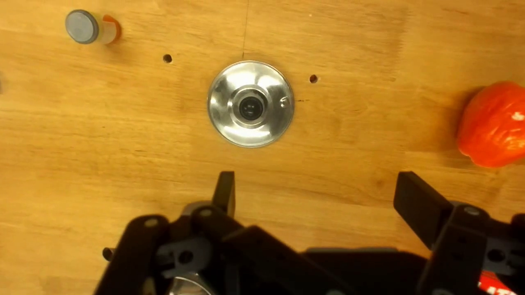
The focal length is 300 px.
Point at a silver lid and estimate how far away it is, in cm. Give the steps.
Position in the image: (251, 107)
Opposite edges: (220, 73), (281, 134)
Size in pixels = √((281 − 220)² + (134 − 73)²) = 86 px
Actual size ≈ 9.3 cm
Distance from the camera = focal length × actual size / size in pixels = 300 × 9.3 / 86 = 32.4 cm
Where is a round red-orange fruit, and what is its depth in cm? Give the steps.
Position in the image: (494, 127)
Opposite edges: (490, 85), (490, 167)
Size in pixels = 167 − 85 = 82 px
Actual size ≈ 8.2 cm
Distance from the camera = focal length × actual size / size in pixels = 300 × 8.2 / 82 = 30.0 cm
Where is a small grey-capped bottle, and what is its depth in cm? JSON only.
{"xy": [88, 26], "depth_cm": 27.3}
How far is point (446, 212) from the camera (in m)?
0.124
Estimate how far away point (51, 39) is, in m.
0.316
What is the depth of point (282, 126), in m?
0.327
